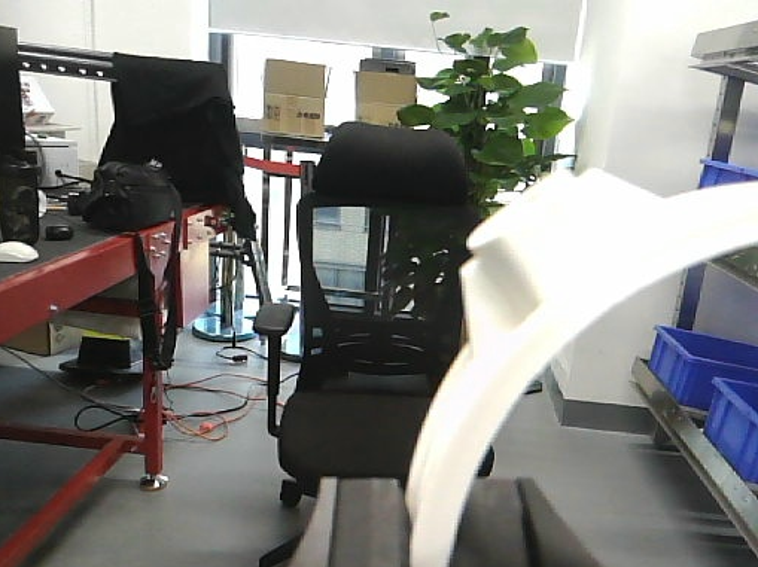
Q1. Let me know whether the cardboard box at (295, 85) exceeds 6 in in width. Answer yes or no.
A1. yes

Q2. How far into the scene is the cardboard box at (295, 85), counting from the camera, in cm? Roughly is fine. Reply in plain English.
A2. The z-distance from the camera to the cardboard box at (295, 85) is 294 cm.

